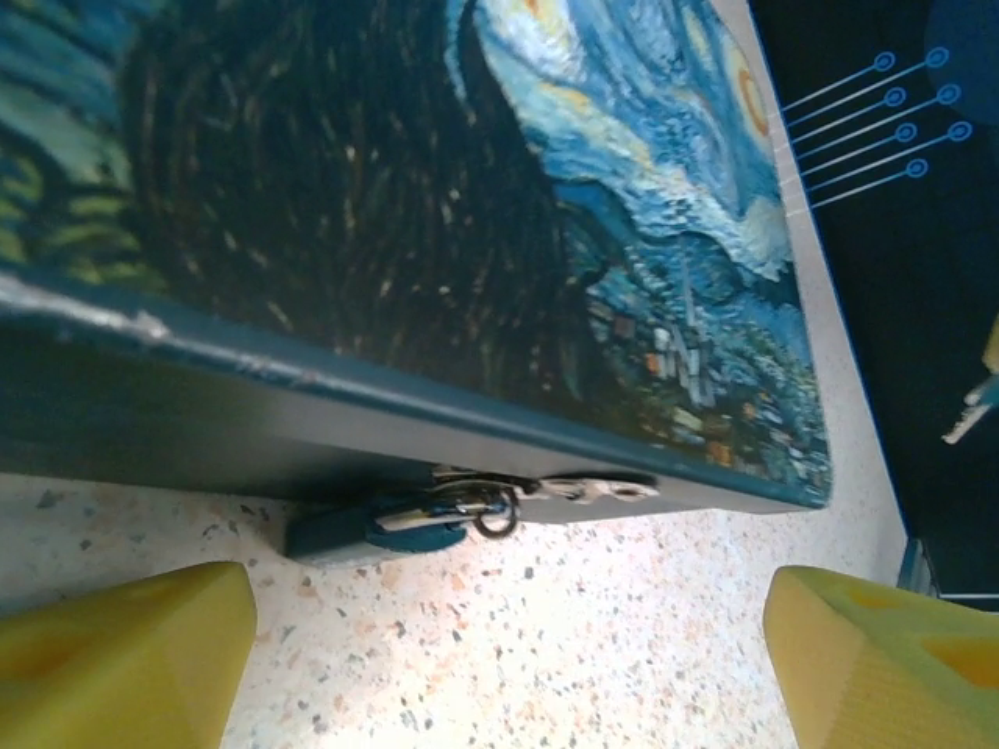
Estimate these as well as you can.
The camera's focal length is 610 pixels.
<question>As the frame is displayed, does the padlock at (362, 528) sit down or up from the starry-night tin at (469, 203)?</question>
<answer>down</answer>
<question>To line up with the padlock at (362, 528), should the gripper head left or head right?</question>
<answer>left</answer>
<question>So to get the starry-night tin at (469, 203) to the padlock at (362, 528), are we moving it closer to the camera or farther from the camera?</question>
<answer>farther</answer>
